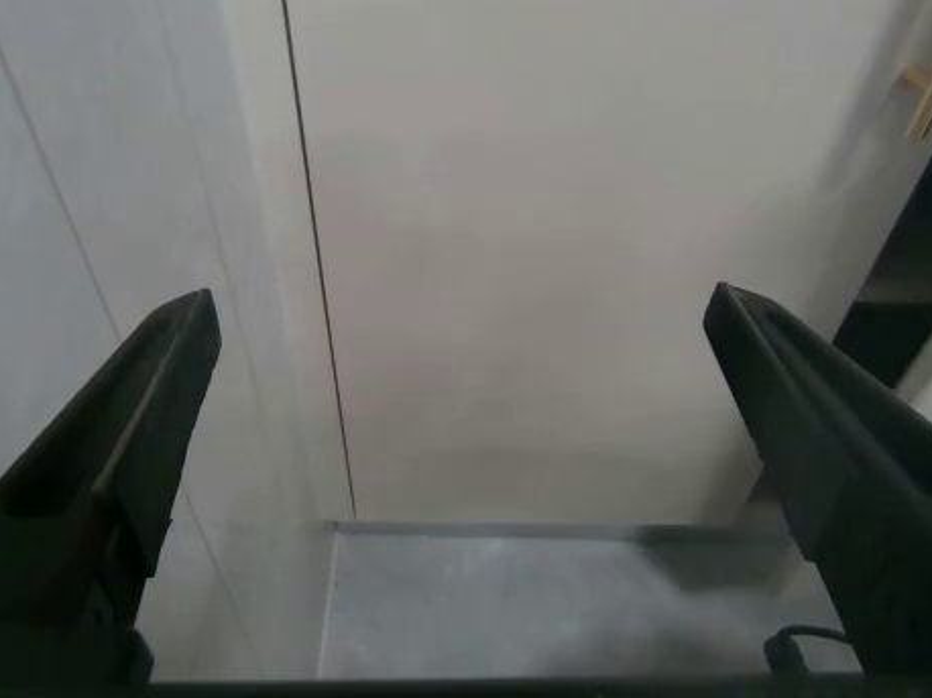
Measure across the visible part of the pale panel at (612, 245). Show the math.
Physical span ≈ 39.0 cm
Edge pixels: (322, 245), (882, 245)
Span in pixels = 882 − 322 = 560 px
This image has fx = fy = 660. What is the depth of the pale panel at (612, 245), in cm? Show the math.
Depth = focal length × physical span / span in pixels = 660 × 39.0 / 560 = 46.0 cm
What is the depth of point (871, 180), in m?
0.420
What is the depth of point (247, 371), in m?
0.405
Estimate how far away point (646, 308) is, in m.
0.496
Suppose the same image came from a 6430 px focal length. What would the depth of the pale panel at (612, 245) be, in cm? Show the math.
Depth = focal length × physical span / span in pixels = 6430 × 39.0 / 560 = 447.8 cm
